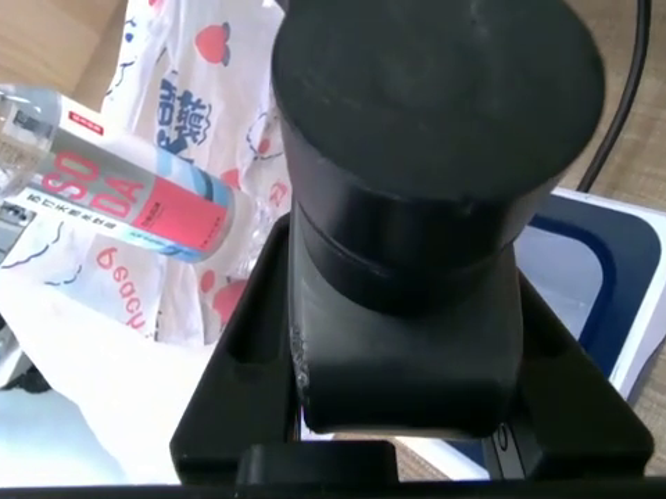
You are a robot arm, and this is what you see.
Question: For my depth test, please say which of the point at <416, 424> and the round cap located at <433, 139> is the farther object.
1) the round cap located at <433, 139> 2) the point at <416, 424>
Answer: 2)

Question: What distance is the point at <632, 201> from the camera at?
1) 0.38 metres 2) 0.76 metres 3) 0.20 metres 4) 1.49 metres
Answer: 3)

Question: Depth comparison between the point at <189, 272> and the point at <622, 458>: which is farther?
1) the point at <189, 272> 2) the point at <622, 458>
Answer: 1)

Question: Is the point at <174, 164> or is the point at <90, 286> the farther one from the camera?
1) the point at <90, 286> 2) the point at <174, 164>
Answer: 1)

